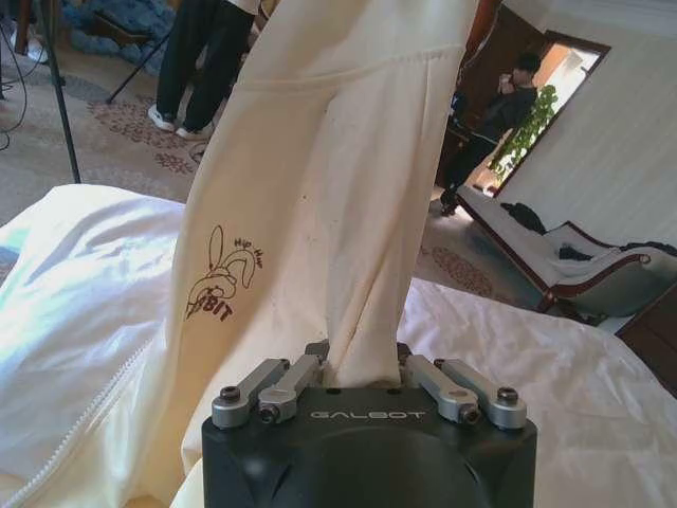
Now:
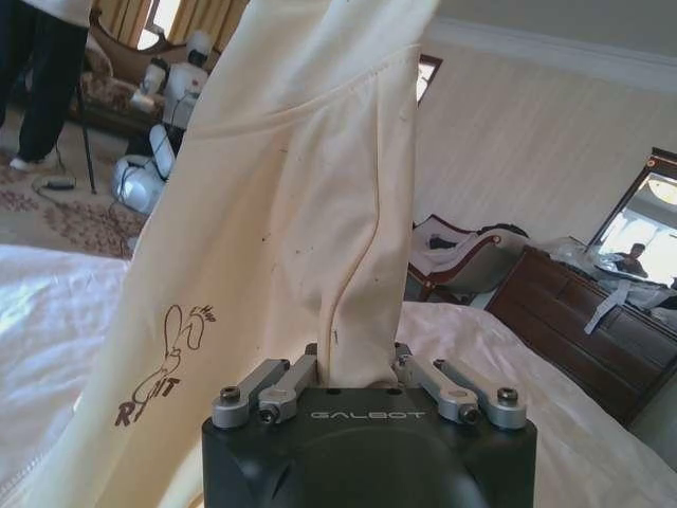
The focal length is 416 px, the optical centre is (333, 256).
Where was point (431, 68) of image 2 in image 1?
[593, 56]
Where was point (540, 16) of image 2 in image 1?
out of view
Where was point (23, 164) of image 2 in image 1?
[185, 133]
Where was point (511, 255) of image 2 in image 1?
[661, 279]
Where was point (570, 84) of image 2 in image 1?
out of view
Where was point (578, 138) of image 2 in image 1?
out of view
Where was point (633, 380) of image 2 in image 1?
out of view
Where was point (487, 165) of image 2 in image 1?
[647, 173]
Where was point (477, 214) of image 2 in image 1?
[624, 227]
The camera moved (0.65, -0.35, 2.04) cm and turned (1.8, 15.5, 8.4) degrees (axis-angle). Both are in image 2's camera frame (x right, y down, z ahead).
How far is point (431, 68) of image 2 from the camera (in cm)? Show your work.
Same point in image 1: (593, 56)
Lens distortion: small
Corrected for the turn = (593, 56) rotated by (-1.8, -15.5, -8.4) degrees = (428, 68)
Shift in x = 428 - 431 = -3 px, too small to triangulate
Depth by eye ≈ 458.2 cm
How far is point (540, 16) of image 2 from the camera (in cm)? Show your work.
Same point in image 1: out of view, so can't triangulate
Depth by eye ≈ 329.4 cm
